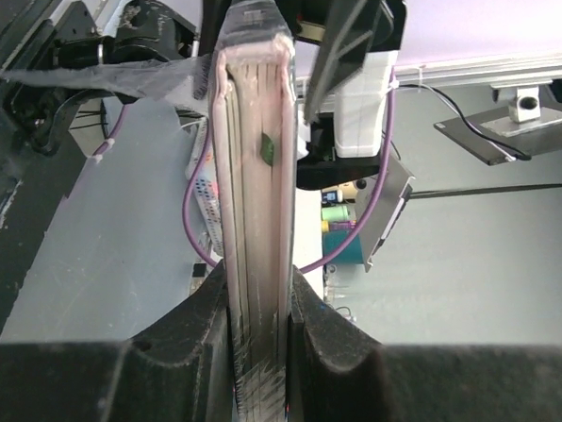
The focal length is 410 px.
How much distance separates the camera from point 415,144, in inches? Answer in a sentence. -> The camera sees point 415,144 at a depth of 159.7 inches.
Check whether the distance from the camera to point 251,365 is below 8.7 inches. -> Yes
Who's farther from the camera here, point 553,375 or point 504,233? Answer in a sentence. -> From the camera's viewpoint, the farther of point 553,375 and point 504,233 is point 504,233.
Does point 440,182 appear closer to the camera than point 505,149 in this picture? -> No
